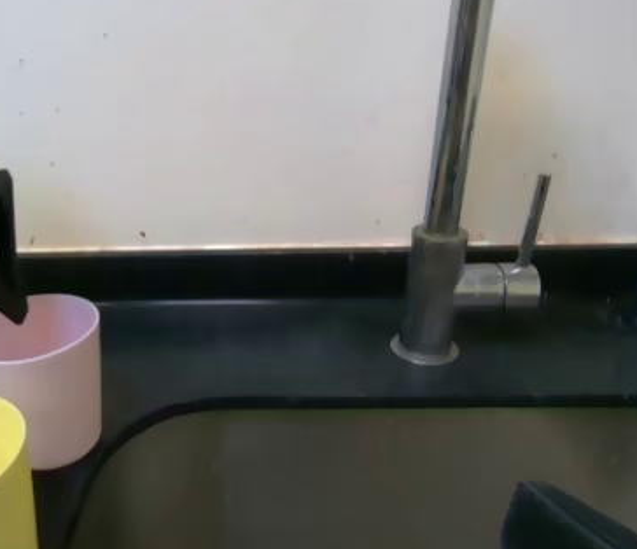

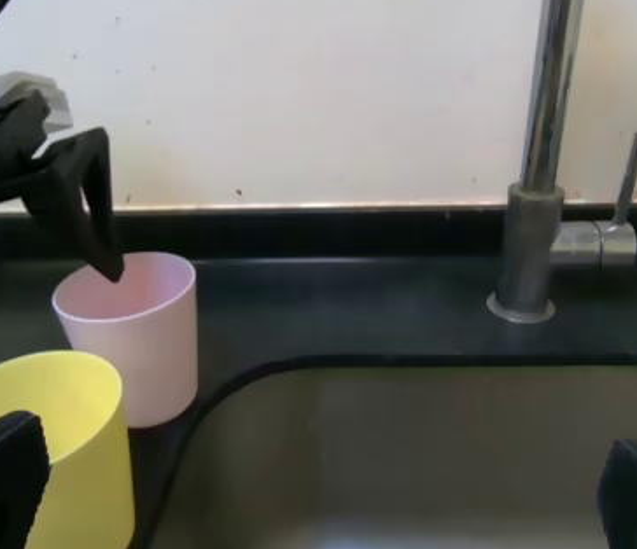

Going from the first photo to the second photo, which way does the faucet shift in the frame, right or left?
right
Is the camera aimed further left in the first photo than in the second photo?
no
